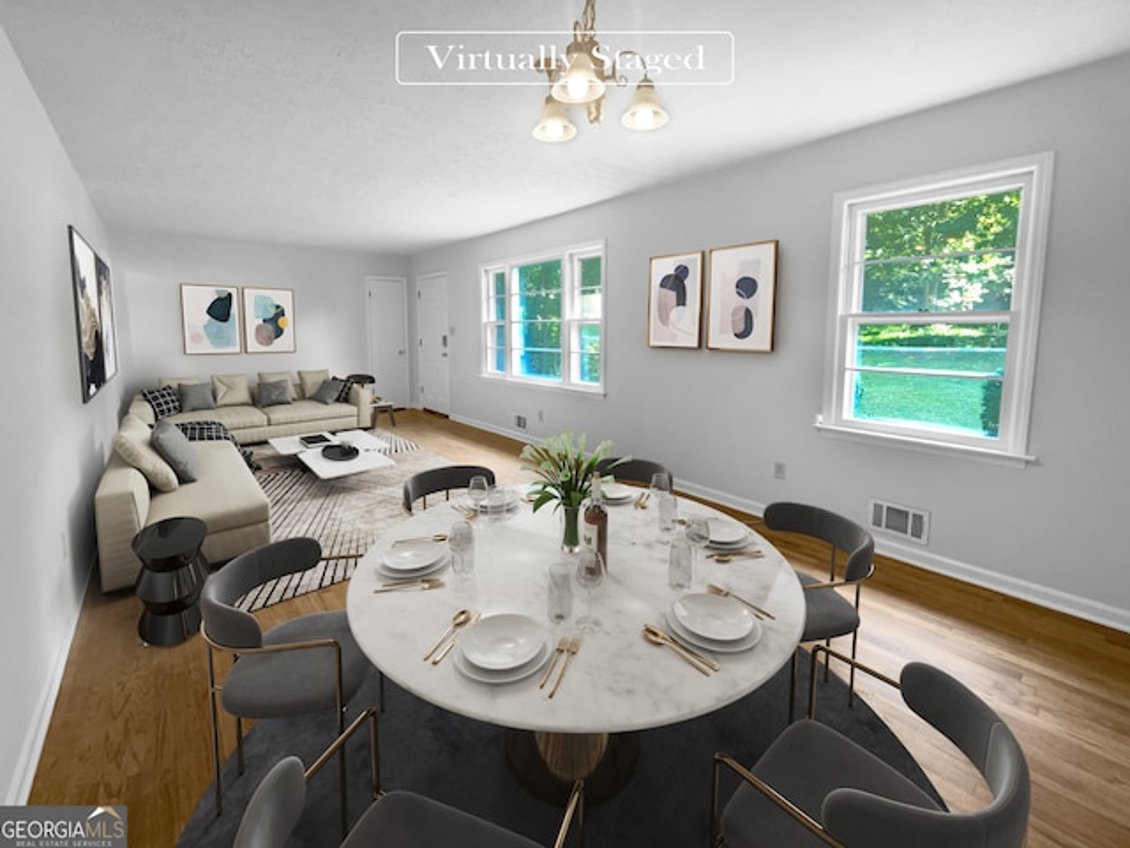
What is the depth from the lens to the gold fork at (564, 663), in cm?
125.2
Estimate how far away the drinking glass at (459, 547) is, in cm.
157.3
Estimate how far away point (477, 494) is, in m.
2.07
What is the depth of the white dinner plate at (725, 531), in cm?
187.3
